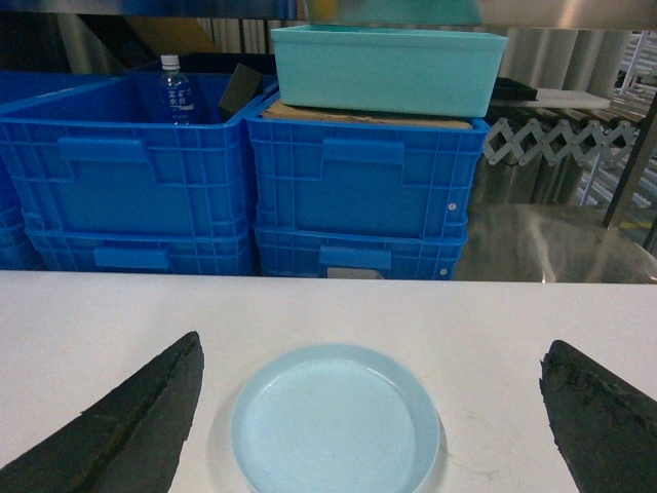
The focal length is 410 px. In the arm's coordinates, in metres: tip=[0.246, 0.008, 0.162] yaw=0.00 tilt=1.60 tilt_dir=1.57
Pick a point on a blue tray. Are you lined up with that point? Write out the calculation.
Blue tray: at (334, 421)
Where the gripper would land if it went straight down: below the picture
Offset right in the picture ≈ -0.011 m
Offset up in the picture ≈ 0.185 m
Picture right, in the arm's axes = (cos(yaw), sin(yaw)) = (cos(0.00), sin(0.00)) = (1.000, 0.000)
Picture up, in the arm's axes = (-sin(yaw), cos(yaw)) = (0.000, 1.000)
Move = offset right × picture right + offset up × picture up = -0.011 × (1.000, 0.000) + 0.185 × (0.000, 1.000) = (-0.011, 0.185) m
Target = tip + move = (0.246, 0.008) + (-0.011, 0.185) = (0.235, 0.193) m
Length of the move = √((-0.011)² + 0.185²) = 0.185 m
Lined up (within 0.02 m)? 0.185 ≥ 0.02, so no
